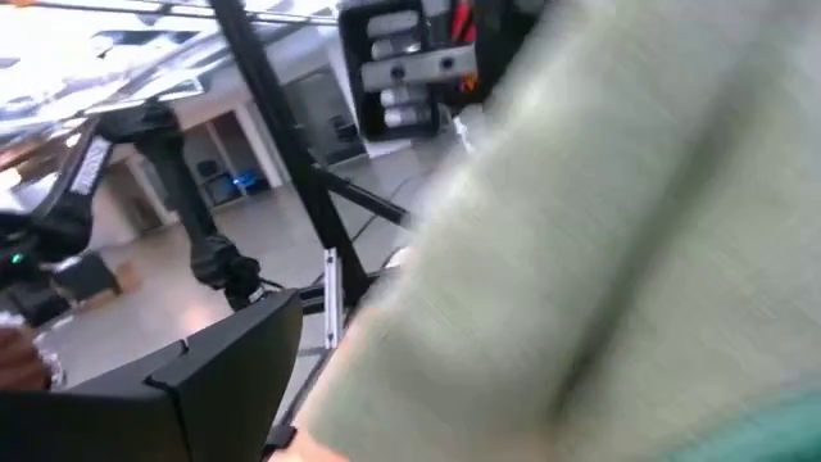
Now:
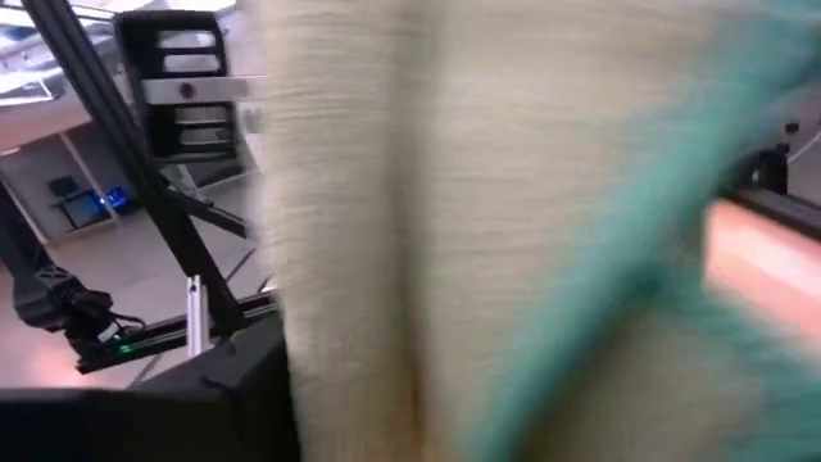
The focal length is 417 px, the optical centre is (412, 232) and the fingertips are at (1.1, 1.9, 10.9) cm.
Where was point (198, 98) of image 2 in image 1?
[407, 76]
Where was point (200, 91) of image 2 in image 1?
[409, 70]
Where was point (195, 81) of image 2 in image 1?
[405, 60]
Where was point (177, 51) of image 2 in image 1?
[385, 36]
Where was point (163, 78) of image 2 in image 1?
[376, 62]
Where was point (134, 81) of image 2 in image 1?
[353, 67]
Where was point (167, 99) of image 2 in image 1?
[380, 80]
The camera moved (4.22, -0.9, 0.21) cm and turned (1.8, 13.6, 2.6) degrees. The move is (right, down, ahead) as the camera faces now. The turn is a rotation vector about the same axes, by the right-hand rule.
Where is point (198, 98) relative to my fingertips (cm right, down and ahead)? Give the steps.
In image 1: (407, 76)
Lens distortion: small
With the camera's turn undone = (407, 76) rotated by (-1.8, -13.6, -2.6) degrees = (299, 89)
Disparity in x = 299 − 198 = 101 px
Pixels from centre = 299 − 412 = -113 px
Depth = (focal length × move right − pixels from centre × move ahead) / disparity = (417 × 4.22 − (-113) × 0.21) / 101 = (1759.74 − (-23.73)) / 101 = 1783.47 / 101 = 17.7 cm
Right of the camera = (x − centre x) × depth / focal length = (198 − 412) × 17.7 / 417 = -9.1 cm
Down from the camera = (y − centre y) × depth / focal length = (98 − 232) × 17.7 / 417 = -5.7 cm
From the fingertips = (right, down, depth) − fingertips = (-9.1, -5.7, 17.7) − (1.1, 1.9, 10.9) = (-10.2, -7.6, 6.8) cm
If I closed now, would that point be between the fingertips? no
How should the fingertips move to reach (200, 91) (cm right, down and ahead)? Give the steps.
In image 1: (409, 70)
Lens distortion: small
With the camera's turn undone = (409, 70) rotated by (-1.8, -13.6, -2.6) degrees = (301, 83)
Disparity in x = 301 − 200 = 101 px
Pixels from centre = 301 − 412 = -111 px
Depth = (focal length × move right − pixels from centre × move ahead) / disparity = (417 × 4.22 − (-111) × 0.21) / 101 = (1759.74 − (-23.31)) / 101 = 1783.05 / 101 = 17.7 cm
Right of the camera = (x − centre x) × depth / focal length = (200 − 412) × 17.7 / 417 = -9.0 cm
Down from the camera = (y − centre y) × depth / focal length = (91 − 232) × 17.7 / 417 = -6.0 cm
From the fingertips = (right, down, depth) − fingertips = (-9.0, -6.0, 17.7) − (1.1, 1.9, 10.9) = (-10.1, -7.9, 6.8) cm
If I closed now, would that point be between the fingertips? no
